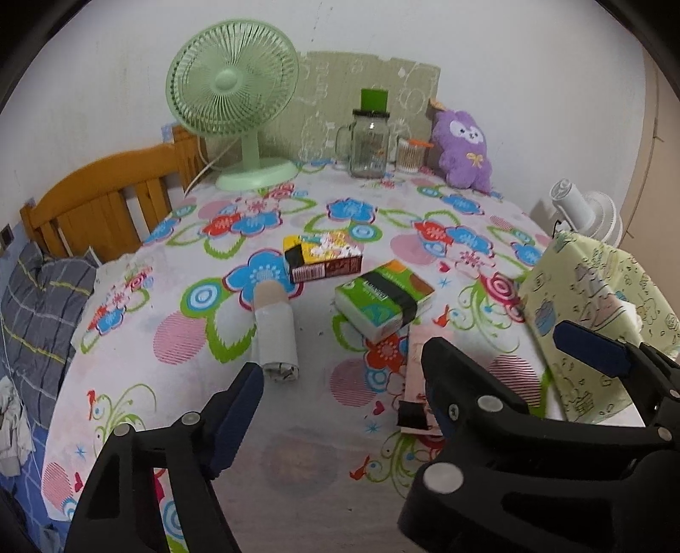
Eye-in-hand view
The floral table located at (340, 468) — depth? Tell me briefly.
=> 13.5 cm or so.
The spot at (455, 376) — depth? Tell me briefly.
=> 7.6 cm or so.
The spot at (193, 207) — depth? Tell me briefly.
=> 38.8 cm or so.
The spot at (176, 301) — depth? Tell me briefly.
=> 22.7 cm or so.
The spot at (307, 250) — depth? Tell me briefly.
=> 25.1 cm or so.
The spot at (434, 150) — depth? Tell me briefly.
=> 52.3 cm or so.
